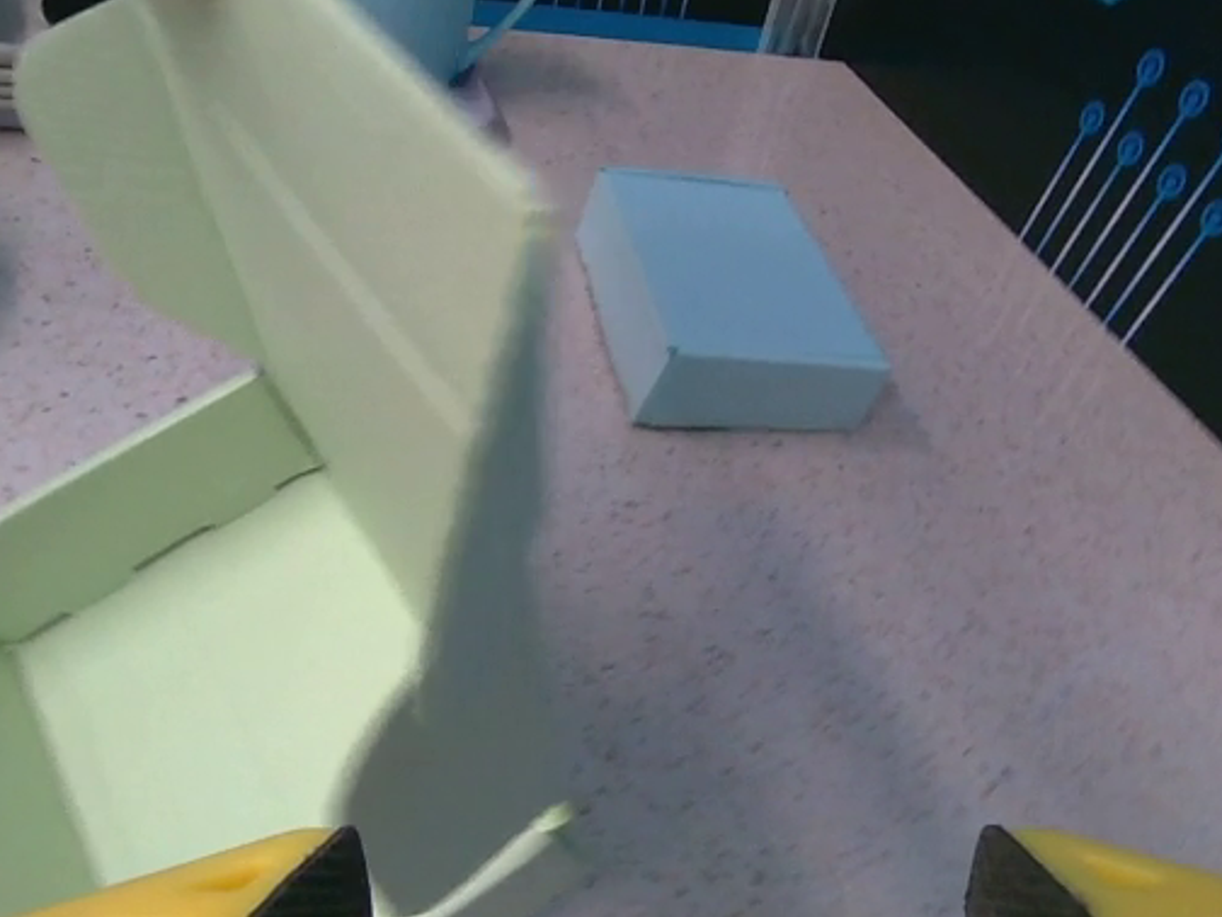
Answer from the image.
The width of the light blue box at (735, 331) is 5 inches.
